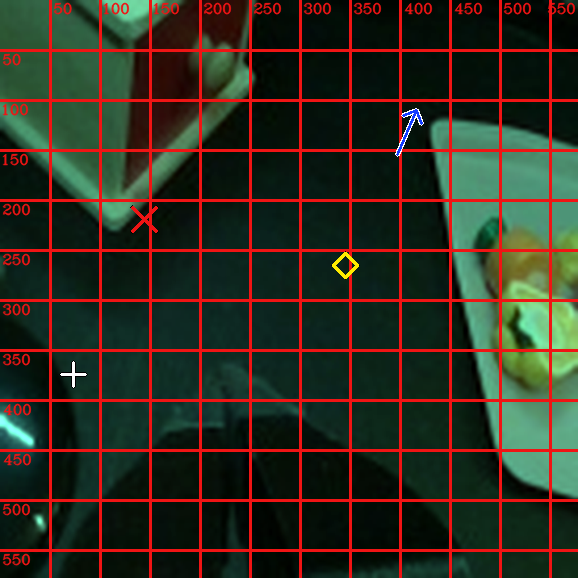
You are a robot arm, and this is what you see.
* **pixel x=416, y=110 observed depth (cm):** 53.0
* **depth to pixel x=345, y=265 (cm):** 43.4
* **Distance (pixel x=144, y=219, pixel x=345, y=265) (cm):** 13.1
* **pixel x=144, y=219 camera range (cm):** 40.6
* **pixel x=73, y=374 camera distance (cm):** 34.4
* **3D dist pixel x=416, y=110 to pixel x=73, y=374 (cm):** 31.7
